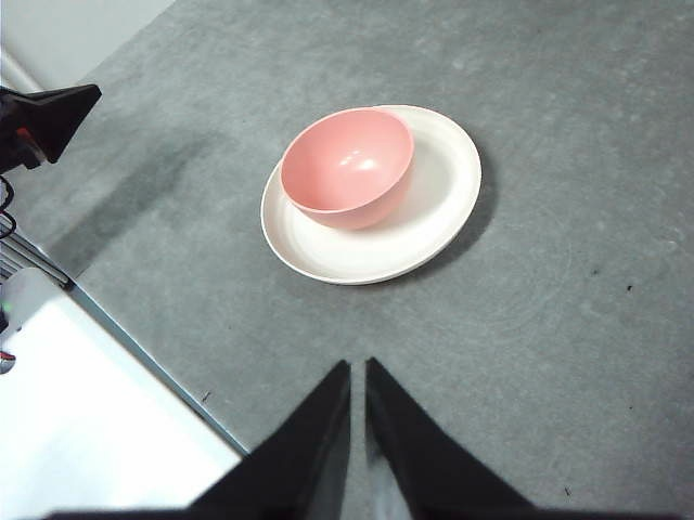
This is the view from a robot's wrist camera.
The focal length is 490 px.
Q1. Which is the more faraway one, pixel (246, 232) or pixel (232, 35)? Tell me briefly.
A1. Pixel (232, 35) is further away.

Q2. distance camera the plate at (439, 207)
Measure in cm. Round it. Tell me briefly.
A2. Estimated at 42 cm.

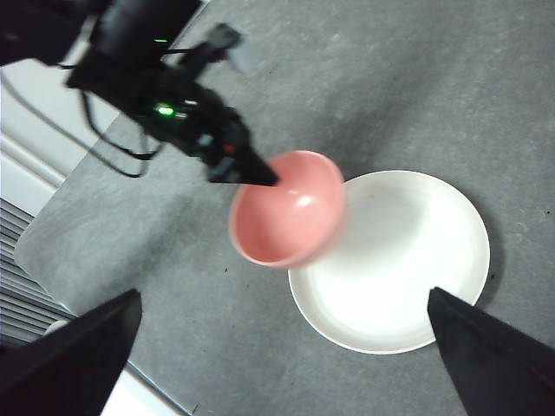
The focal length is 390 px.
Q3. Which is the more faraway one, the plate at (390, 259) or pixel (82, 24)? Tell me briefly.
A3. The plate at (390, 259) is further away.

Q4. distance camera the bowl at (286, 222)
Measure in cm. Round it. Tell me briefly.
A4. Estimated at 43 cm.

